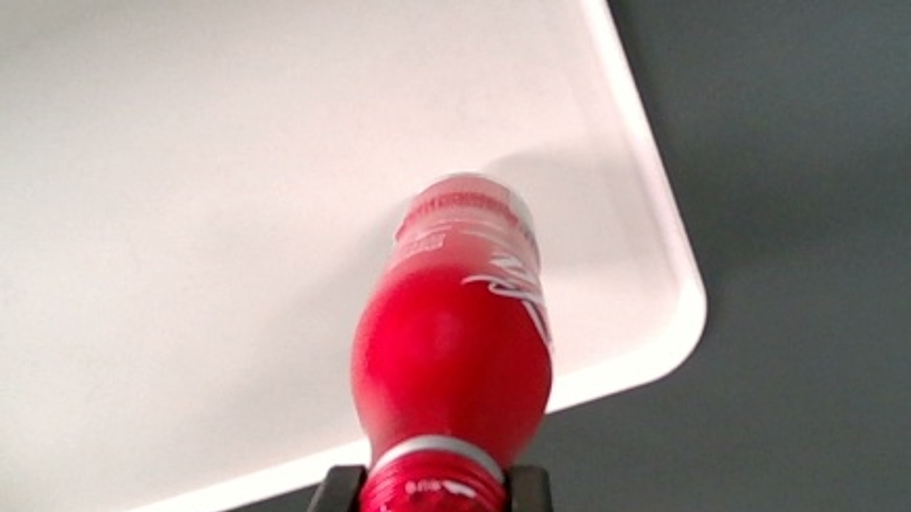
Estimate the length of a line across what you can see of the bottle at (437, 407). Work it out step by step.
Physical size ≈ 4.1 cm
Endpoints: (356, 407), (546, 407)
Size in pixels = 546 - 356 = 190 px
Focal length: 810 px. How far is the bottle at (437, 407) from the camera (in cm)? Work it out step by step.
Depth = focal length × physical size / size in pixels = 810 × 4.1 / 190 = 17.5 cm
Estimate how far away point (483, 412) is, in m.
0.157
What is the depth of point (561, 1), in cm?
29.7
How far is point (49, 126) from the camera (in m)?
0.326
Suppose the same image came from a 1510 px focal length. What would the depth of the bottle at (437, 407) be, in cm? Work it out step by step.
Depth = focal length × physical size / size in pixels = 1510 × 4.1 / 190 = 32.6 cm
